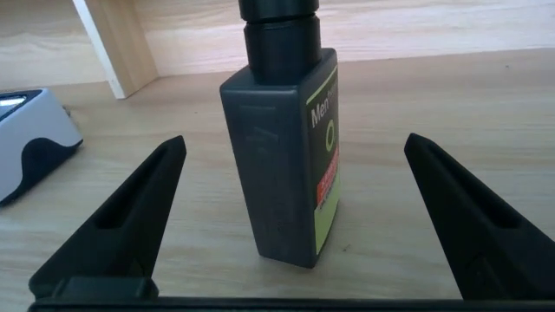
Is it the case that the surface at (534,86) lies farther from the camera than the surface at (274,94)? yep
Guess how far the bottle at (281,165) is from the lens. 11.7 cm
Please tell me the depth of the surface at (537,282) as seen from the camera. 6.1 cm
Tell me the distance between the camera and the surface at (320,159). 12.6 cm
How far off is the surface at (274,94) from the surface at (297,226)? 6.7 cm
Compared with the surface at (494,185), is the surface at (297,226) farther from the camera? nope
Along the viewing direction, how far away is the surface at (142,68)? 49.1 cm
